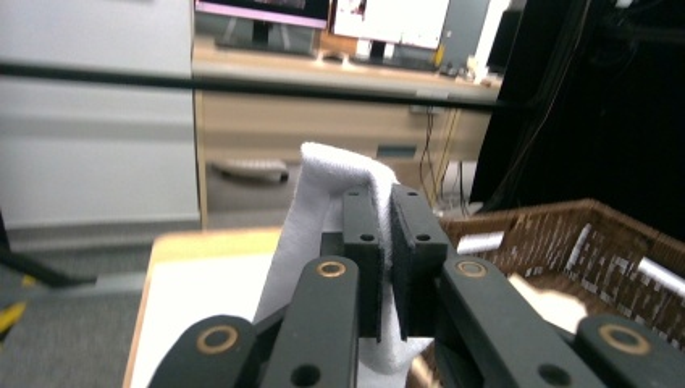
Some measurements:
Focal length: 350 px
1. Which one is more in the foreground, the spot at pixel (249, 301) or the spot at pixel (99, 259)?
Of the spot at pixel (249, 301) and the spot at pixel (99, 259), the lower depth value goes to the spot at pixel (249, 301).
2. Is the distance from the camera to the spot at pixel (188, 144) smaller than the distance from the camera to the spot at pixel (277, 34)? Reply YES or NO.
YES
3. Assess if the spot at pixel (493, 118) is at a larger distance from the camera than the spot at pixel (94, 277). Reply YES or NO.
YES
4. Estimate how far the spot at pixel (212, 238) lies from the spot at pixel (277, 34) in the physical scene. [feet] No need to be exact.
The real-world distance between the spot at pixel (277, 34) and the spot at pixel (212, 238) is approximately 6 ft.
